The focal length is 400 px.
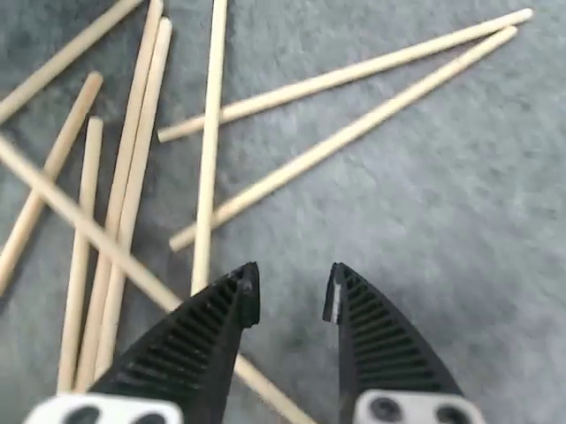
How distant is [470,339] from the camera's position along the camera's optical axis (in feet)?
0.598

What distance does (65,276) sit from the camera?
0.551 feet

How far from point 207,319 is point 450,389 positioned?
0.193 ft

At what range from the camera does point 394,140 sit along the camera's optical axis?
19.3cm

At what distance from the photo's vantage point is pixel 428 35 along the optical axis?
0.205m

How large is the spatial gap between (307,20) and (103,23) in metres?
0.095

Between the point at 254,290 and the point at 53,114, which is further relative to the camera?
the point at 53,114

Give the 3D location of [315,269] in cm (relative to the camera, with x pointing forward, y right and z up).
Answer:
(18.0, 1.6, -2.8)

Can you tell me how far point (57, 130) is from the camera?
0.582 feet

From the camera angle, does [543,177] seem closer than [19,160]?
No

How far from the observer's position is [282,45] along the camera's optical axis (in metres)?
0.196

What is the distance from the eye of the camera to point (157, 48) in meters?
0.181

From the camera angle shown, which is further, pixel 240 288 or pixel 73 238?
pixel 73 238

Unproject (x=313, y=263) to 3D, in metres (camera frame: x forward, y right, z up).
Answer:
(0.181, 0.016, -0.025)

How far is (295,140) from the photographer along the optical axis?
18.8 cm

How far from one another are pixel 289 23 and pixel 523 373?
0.197 m

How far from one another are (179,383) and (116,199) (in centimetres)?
10.7
